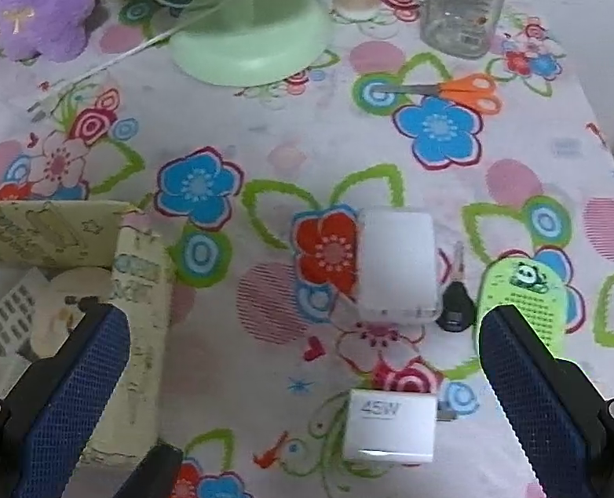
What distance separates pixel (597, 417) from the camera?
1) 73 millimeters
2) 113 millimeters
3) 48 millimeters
1

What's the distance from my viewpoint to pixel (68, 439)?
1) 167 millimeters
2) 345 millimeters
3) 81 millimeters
3

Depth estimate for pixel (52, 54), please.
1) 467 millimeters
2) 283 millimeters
1

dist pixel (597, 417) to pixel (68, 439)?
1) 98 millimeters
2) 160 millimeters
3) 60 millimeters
1

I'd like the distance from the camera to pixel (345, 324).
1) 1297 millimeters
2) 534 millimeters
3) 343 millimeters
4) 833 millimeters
3

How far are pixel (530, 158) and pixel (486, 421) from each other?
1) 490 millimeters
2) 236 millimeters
2

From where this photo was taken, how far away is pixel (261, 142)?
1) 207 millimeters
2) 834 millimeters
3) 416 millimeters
3

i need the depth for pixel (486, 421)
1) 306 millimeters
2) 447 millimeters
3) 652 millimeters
1

